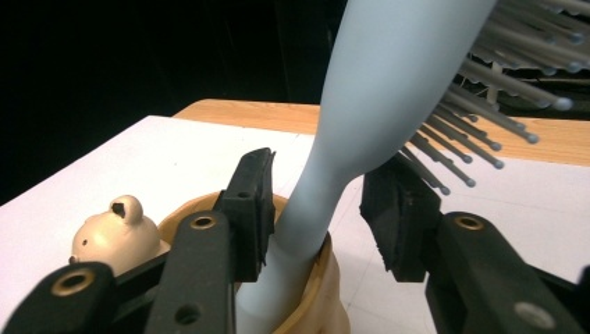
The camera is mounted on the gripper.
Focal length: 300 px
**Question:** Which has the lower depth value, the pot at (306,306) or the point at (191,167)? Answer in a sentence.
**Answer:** Of the pot at (306,306) and the point at (191,167), nearest the camera position is the pot at (306,306).

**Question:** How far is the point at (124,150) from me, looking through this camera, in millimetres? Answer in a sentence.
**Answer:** Seen from the camera, the point at (124,150) lies at a depth of 371 millimetres.

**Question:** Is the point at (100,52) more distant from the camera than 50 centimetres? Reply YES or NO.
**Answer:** YES

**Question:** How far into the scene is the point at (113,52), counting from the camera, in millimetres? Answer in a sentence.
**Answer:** Looking through the camera, the point at (113,52) is about 1023 millimetres away.

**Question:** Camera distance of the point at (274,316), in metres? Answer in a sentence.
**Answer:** Along the camera's viewing axis, the point at (274,316) is 0.094 metres out.

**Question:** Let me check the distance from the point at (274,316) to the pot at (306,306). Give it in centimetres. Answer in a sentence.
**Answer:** The segment joining the point at (274,316) and the pot at (306,306) has a length of 1.5 centimetres.

